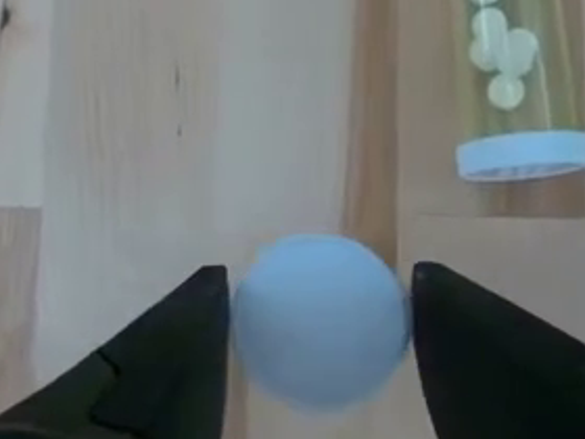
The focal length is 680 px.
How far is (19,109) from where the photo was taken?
0.167 metres

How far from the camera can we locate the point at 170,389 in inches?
2.62

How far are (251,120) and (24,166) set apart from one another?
0.059 metres

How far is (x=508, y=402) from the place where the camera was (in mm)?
76

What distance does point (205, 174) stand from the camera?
6.45 inches

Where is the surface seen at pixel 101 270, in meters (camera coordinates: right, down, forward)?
(-0.047, 0.012, 0.165)

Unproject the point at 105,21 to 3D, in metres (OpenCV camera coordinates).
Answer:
(-0.048, -0.050, 0.167)

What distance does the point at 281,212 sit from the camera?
162 millimetres

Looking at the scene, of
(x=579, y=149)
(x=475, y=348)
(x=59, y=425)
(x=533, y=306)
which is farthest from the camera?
(x=533, y=306)

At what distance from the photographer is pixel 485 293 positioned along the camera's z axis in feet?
0.312

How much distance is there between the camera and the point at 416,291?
0.344 ft

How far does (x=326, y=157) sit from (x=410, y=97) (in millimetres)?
24

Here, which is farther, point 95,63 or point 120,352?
point 95,63

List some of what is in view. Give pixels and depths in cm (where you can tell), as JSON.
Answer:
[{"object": "yellow bottle", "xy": [517, 34], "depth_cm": 15.1}, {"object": "white cap", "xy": [318, 316]}]

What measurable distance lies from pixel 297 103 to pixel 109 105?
4.7 centimetres

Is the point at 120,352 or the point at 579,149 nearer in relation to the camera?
the point at 120,352

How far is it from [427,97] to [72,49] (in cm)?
8.9

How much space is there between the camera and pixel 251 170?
0.163m
